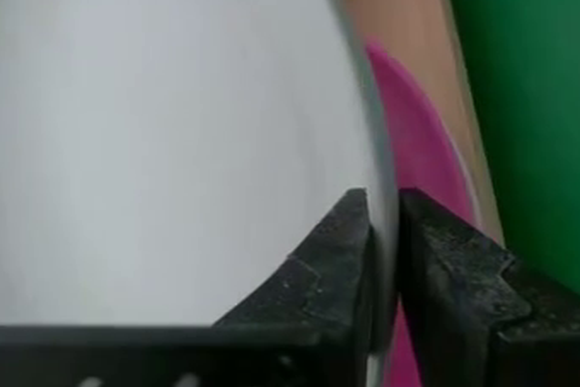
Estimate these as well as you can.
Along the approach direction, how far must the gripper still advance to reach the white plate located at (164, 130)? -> approx. 5.7 centimeters
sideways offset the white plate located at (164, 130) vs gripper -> left: 6.1 centimeters
